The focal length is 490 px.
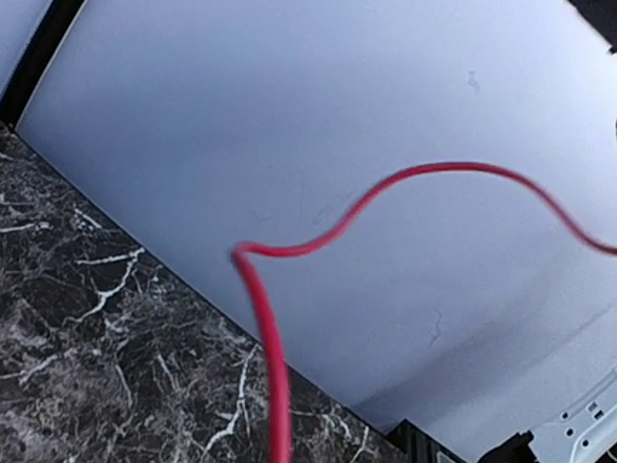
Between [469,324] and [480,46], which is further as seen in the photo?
[469,324]

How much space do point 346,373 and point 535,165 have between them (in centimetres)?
35.6

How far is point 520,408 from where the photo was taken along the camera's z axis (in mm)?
617

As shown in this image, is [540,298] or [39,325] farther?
[540,298]

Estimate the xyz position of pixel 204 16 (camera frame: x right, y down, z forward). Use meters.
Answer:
(-0.126, -0.270, 0.562)

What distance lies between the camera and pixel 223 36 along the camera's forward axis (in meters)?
0.564

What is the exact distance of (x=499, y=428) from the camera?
627mm

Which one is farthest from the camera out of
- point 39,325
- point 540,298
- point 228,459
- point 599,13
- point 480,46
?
point 540,298

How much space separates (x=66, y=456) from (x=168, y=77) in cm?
46.8

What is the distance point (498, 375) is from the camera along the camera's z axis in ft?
2.003

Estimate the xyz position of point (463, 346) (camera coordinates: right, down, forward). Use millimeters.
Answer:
(204, 149, 607)

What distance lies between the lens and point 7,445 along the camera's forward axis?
0.241m

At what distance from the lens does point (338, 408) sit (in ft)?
1.806

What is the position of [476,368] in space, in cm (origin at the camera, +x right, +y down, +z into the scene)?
(22.6, 18.0, 61.1)

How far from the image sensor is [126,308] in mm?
442

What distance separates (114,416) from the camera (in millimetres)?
325

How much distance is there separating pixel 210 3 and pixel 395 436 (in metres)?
0.615

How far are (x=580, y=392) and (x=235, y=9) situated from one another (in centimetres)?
69.4

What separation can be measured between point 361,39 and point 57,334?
1.479 ft

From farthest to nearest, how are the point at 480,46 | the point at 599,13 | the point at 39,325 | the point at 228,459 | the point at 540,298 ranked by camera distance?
the point at 540,298, the point at 480,46, the point at 228,459, the point at 39,325, the point at 599,13

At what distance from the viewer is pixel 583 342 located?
1.928 feet

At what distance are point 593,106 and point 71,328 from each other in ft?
2.018
